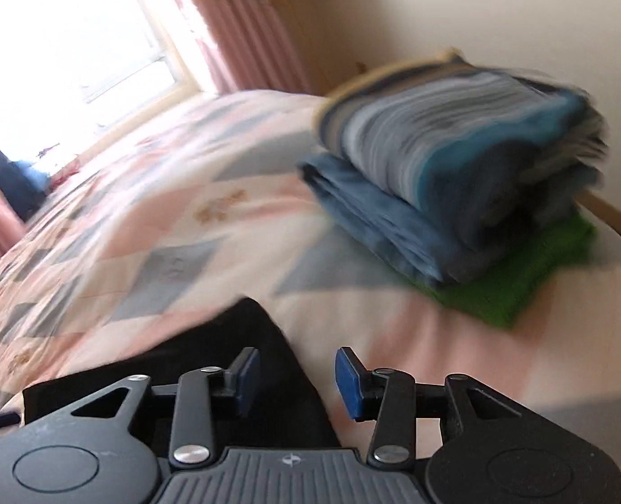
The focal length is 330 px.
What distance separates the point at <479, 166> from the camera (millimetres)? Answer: Looks like 162 mm.
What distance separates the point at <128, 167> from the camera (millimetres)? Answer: Looks like 955 mm.
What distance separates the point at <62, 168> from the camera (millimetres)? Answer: Looks like 1970 mm.
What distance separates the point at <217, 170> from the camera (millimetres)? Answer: Looks like 528 mm.
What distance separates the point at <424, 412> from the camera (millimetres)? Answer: Looks like 80 mm.
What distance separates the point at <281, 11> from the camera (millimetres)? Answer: Looks like 1604 mm.
